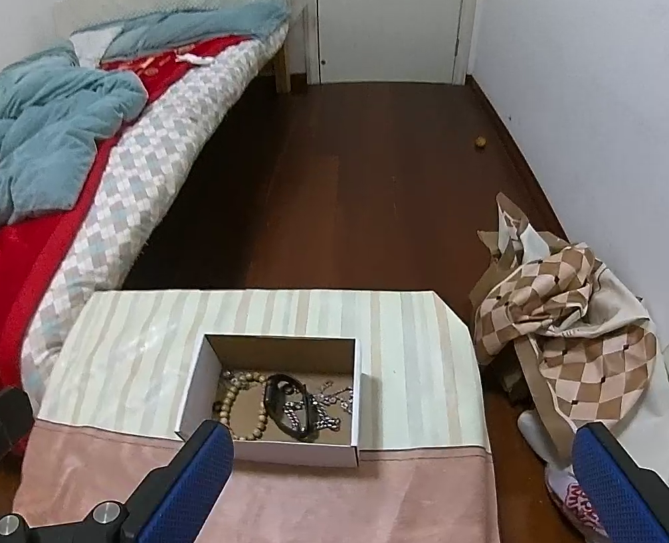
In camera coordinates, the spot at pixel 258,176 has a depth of 1.56 metres.
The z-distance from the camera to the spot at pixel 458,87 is 2.17 metres.
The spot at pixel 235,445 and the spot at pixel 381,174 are 1.31 metres apart.
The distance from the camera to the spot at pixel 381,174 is 1.53 metres.
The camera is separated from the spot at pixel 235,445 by 0.36 metres.
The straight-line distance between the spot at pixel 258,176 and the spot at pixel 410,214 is 0.62 metres.
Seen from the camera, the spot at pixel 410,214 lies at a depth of 1.35 metres.
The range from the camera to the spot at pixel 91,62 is 1.64 metres.
